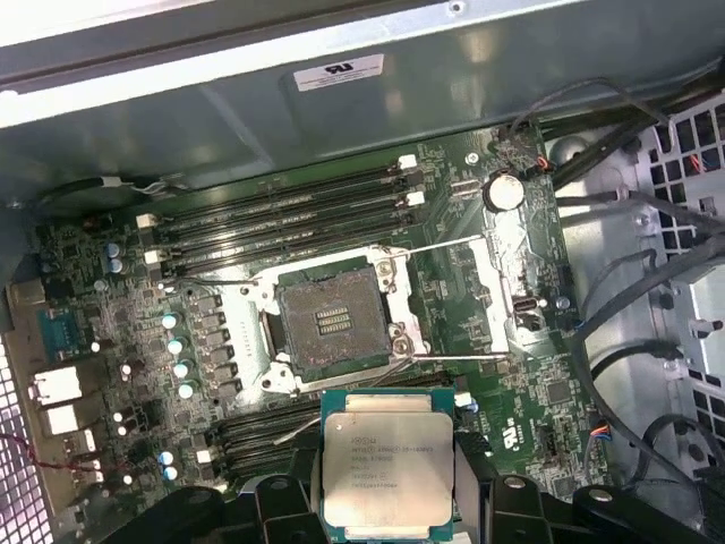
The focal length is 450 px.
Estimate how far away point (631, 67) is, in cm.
21.3
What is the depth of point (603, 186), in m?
0.284
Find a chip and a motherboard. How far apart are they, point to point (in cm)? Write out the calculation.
Chip: at (333, 317), depth ≈ 26.3 cm
Motherboard: at (187, 323), depth ≈ 26.5 cm
Offset in the image plane ≈ 8.7 cm
Depth offset = 26.5 - 26.3 = 0.2 cm
Total distance = √(offset in the image plane² + depth offset²) = √(8.7² + 0.2²) = 8.7 cm
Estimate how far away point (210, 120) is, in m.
0.169
